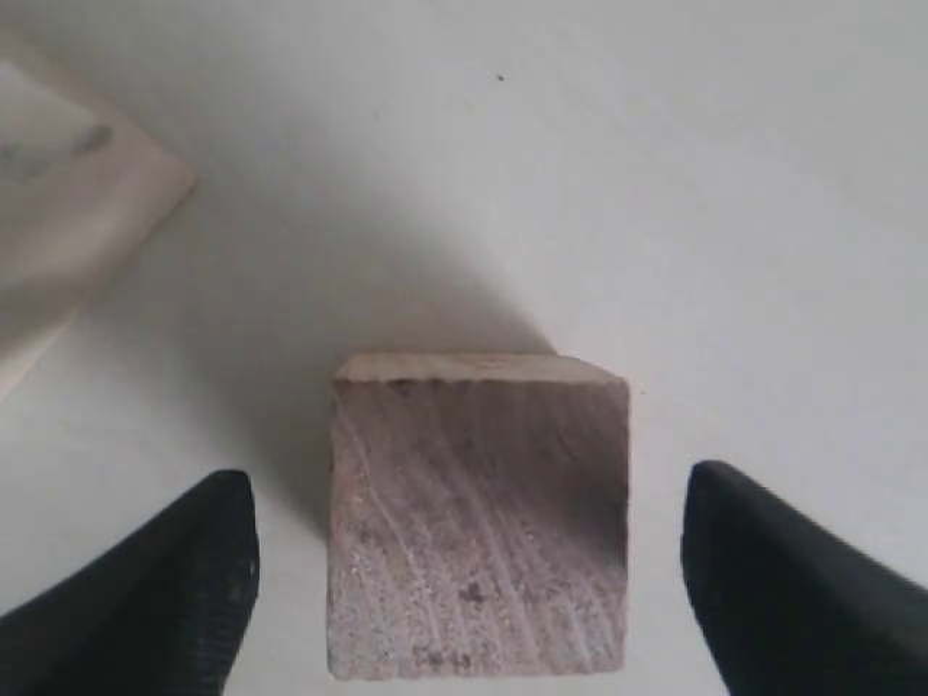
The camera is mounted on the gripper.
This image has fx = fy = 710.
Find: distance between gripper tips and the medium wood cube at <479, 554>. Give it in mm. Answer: 6 millimeters
